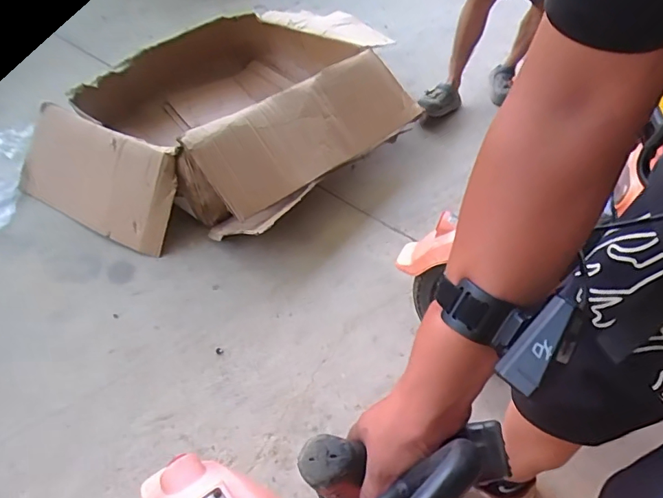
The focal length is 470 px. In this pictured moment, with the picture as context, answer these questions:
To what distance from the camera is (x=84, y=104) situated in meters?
1.377

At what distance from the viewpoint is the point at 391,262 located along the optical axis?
1363 millimetres

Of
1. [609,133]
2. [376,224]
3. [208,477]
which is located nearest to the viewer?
[609,133]

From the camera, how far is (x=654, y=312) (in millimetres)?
449

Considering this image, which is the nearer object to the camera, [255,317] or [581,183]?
[581,183]

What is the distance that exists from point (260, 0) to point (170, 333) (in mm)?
1235

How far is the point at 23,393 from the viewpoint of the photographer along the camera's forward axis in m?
1.010

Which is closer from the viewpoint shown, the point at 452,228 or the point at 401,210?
the point at 452,228

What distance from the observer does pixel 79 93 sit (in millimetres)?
1350

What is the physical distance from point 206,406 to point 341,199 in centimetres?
68.8

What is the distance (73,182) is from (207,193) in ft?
1.221

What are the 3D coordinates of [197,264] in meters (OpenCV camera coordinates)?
(-0.351, 0.040, 1.241)

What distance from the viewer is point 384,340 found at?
47.48 inches

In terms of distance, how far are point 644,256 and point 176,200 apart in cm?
109.2

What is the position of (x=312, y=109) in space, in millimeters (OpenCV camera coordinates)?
(-52, -391, 1324)

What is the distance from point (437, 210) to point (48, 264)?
110.6 cm

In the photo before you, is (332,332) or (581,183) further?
(332,332)

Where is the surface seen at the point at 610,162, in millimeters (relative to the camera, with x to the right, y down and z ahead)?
(182, -56, 309)

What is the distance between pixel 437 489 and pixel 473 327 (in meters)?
0.121

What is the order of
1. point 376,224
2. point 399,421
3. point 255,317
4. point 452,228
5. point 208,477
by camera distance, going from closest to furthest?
point 399,421, point 208,477, point 452,228, point 255,317, point 376,224

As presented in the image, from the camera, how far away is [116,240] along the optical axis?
4.200ft

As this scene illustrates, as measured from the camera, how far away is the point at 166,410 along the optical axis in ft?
3.427

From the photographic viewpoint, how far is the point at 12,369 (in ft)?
3.368
